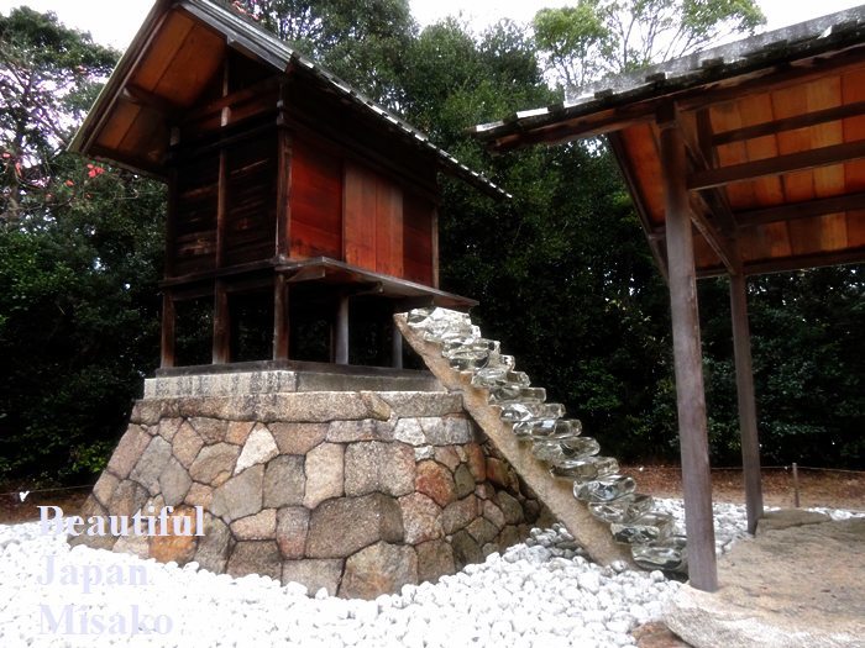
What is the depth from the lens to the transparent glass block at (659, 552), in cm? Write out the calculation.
Edge pixels: (631, 555), (686, 553)
Real size parallel to the image plane ≈ 37.4 cm
Size in the image = √((686 - 631)² + (555 - 553)²) = 55 px
Focal length ≈ 580 px
Distance = focal length · real size / size in the image = 580 · 37.4 / 55 = 394.4 cm
